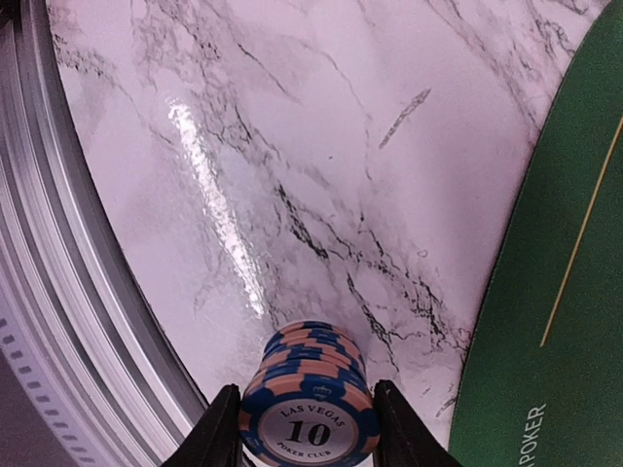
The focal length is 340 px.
camera to the surface at (476, 230) distance pls
Answer: About 0.113 metres
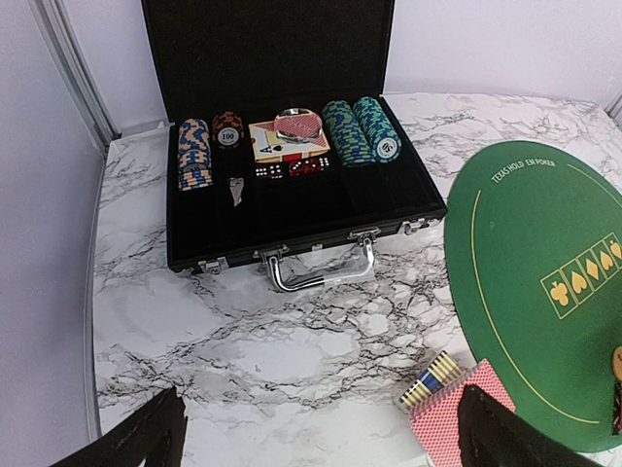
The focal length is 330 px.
camera to the surface at (124, 304) distance pls
Answer: About 0.301 metres
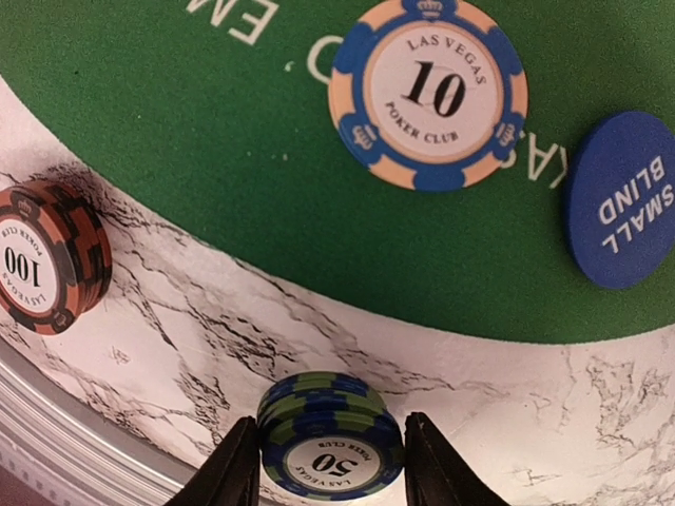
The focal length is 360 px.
camera to the surface at (193, 193) distance pls
Answer: About 0.077 metres
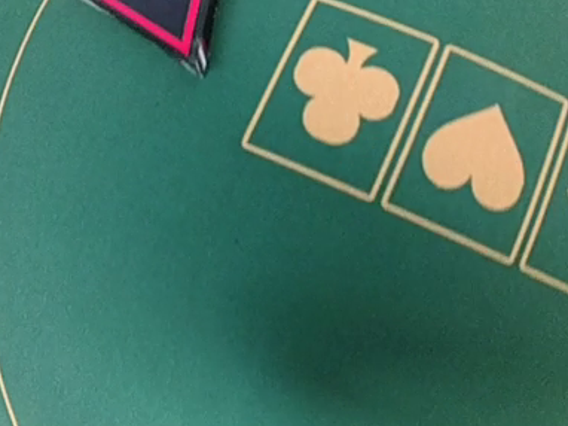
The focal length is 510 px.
camera to the surface at (372, 335) distance pls
Answer: About 0.142 metres
